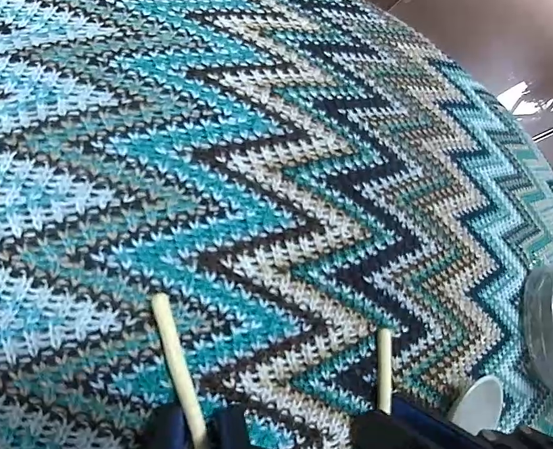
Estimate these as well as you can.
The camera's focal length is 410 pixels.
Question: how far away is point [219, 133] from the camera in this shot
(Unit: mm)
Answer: 149 mm.

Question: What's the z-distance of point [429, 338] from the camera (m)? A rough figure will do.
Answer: 0.17 m.

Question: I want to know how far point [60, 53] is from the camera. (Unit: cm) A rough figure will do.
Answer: 13 cm.

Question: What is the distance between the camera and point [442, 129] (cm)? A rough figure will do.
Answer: 23 cm.

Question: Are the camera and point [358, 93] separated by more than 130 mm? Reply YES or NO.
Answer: YES.

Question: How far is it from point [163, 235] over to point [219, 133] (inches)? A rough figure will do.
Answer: 2 in.

